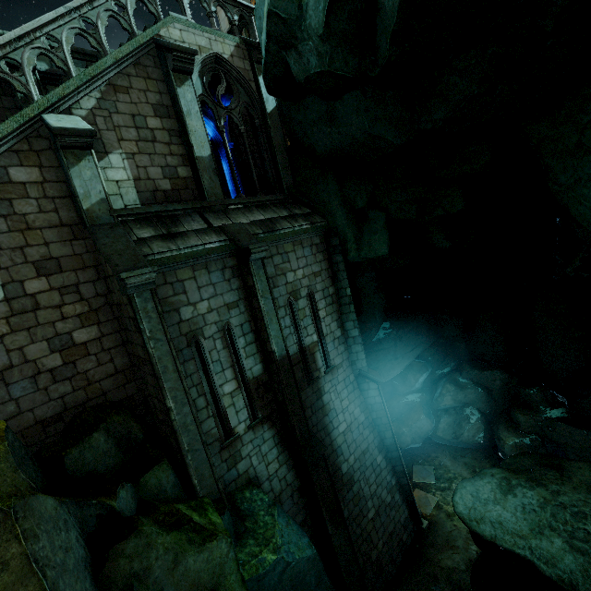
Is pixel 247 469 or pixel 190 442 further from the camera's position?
pixel 247 469

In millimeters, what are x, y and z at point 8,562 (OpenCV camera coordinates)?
(-2911, 2714, 3000)

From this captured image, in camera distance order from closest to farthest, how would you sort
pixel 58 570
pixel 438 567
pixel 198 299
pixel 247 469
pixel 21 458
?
pixel 58 570 → pixel 21 458 → pixel 198 299 → pixel 247 469 → pixel 438 567

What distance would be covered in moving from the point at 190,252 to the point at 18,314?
3690mm

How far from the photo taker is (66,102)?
6805mm

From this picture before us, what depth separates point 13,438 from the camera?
183 inches

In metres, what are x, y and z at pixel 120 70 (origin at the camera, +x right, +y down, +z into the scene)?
(-4.52, -5.80, 7.62)

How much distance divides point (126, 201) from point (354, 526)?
13.0 meters

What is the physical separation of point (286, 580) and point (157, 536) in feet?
12.7

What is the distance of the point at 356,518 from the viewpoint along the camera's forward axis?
10.9 metres

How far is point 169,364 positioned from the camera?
6621 mm

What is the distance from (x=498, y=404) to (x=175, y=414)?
17.6m

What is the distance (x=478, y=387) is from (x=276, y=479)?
44.1 feet

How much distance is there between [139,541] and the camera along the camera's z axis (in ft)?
14.3

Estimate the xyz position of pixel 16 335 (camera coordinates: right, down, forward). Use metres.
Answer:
(-5.77, 0.83, 6.11)

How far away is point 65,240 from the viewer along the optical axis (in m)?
6.71

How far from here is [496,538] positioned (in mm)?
7617

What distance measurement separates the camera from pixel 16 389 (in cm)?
607

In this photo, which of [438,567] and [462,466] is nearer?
[438,567]

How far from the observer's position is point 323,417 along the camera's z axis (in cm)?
1057

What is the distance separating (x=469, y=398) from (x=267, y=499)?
13869 millimetres

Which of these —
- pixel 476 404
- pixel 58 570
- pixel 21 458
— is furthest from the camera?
pixel 476 404
